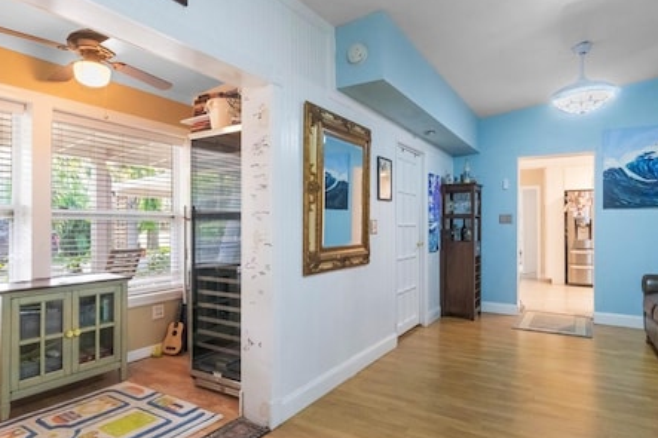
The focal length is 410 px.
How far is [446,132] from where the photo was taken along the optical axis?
14.6ft

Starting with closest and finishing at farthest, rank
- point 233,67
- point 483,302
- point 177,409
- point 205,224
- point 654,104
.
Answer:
point 233,67
point 177,409
point 205,224
point 654,104
point 483,302

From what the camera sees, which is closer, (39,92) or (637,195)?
(39,92)

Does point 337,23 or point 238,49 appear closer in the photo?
point 238,49

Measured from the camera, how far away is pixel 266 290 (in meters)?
2.43

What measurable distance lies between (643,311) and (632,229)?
1.00m

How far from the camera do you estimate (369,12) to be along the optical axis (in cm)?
280

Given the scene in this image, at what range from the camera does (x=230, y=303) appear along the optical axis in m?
3.02

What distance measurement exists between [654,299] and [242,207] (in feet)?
13.1

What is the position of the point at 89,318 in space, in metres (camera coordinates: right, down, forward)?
(-1.73, 0.72, 2.91)

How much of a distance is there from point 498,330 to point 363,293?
2170 millimetres

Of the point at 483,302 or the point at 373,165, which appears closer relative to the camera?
the point at 373,165

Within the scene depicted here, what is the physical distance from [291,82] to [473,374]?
263cm

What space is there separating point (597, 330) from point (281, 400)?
3964 millimetres

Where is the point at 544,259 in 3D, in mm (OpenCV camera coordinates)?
(4522, 846, 8671)

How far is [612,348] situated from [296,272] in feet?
11.1

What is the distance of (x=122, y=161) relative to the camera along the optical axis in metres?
3.68

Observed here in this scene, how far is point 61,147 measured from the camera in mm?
3230

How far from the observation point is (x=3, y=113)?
9.56ft

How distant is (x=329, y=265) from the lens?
2.92 m

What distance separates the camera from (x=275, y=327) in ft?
7.96

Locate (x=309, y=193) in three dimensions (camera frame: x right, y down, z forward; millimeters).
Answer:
(-131, -168, 2737)

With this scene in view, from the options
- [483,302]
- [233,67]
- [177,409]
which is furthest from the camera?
[483,302]
